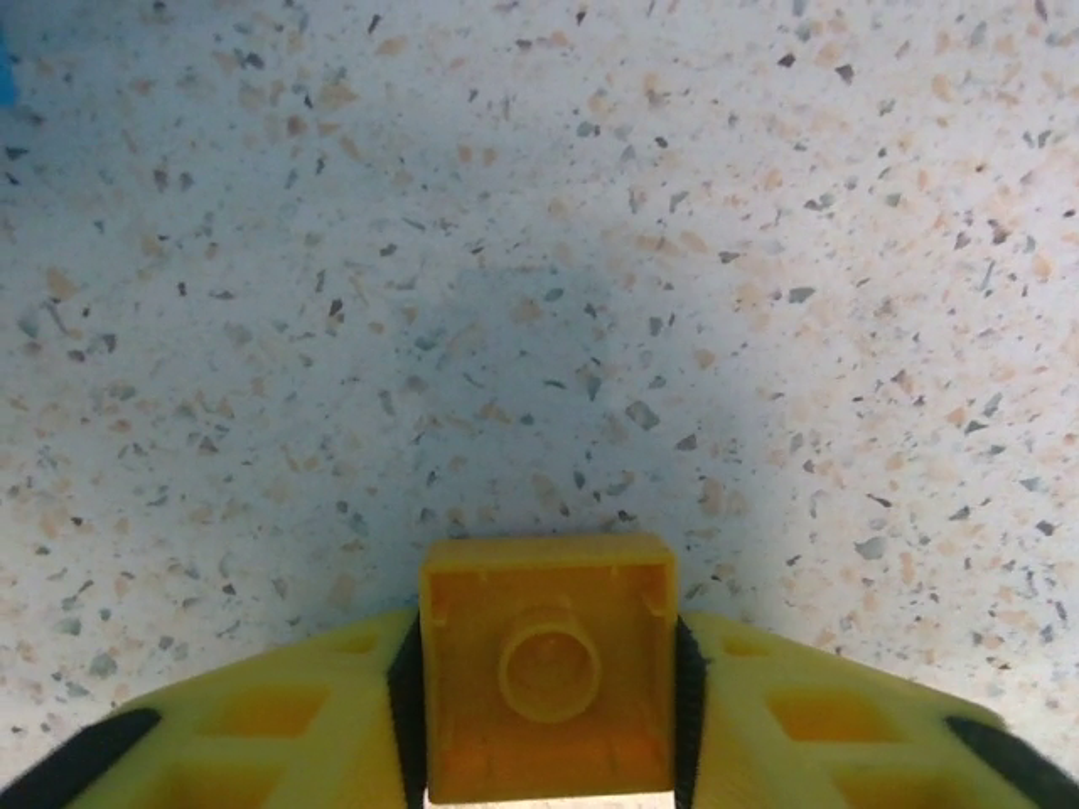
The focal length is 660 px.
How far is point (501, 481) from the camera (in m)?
0.093
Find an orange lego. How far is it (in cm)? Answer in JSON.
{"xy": [548, 631], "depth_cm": 8.1}
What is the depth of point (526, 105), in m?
0.089
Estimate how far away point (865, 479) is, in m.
0.096
